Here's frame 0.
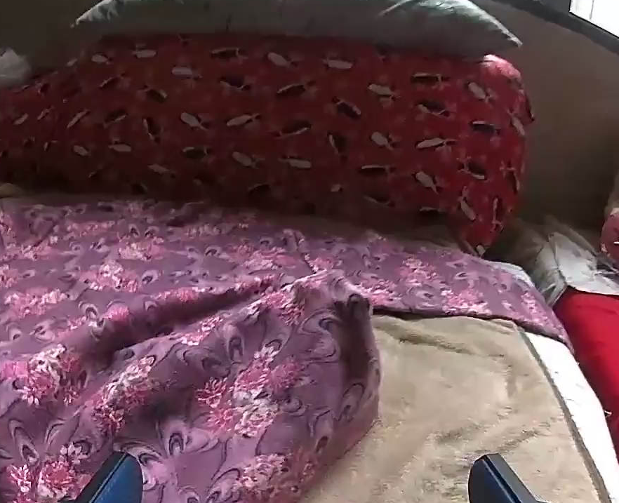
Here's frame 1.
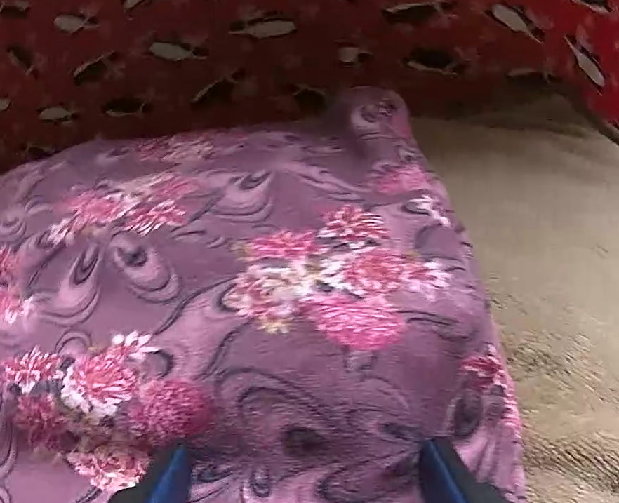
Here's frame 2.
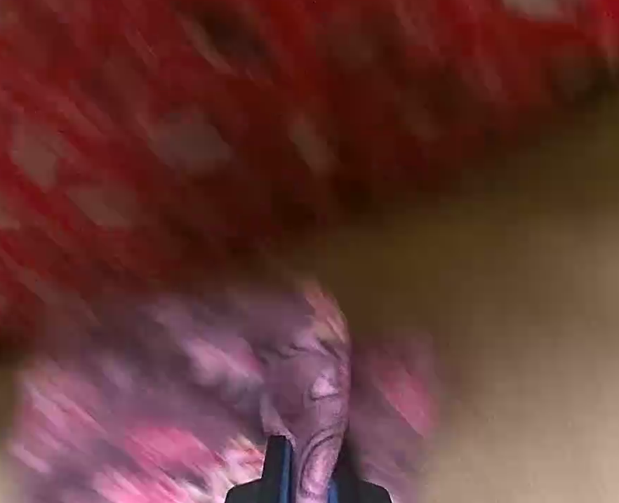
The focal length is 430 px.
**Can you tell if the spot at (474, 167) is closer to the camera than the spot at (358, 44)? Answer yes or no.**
No.

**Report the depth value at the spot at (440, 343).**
~15.2 cm.

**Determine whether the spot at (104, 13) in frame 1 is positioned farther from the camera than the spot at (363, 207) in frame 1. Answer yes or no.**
Yes.

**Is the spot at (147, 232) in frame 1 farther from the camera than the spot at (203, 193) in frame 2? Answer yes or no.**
No.

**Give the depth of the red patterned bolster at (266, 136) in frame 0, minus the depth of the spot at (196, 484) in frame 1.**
53.5 cm.

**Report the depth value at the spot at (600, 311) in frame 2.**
~12.4 cm.

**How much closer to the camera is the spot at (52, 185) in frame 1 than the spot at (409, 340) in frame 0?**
18.6 cm.

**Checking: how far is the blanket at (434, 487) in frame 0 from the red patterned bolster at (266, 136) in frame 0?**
~52.8 cm.

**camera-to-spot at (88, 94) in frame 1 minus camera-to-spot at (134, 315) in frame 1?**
~22.3 cm.

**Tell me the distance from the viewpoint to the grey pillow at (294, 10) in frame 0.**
~54.5 cm.

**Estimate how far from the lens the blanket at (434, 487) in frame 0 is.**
~24.5 cm.

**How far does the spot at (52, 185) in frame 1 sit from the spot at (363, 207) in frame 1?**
~15.9 cm.

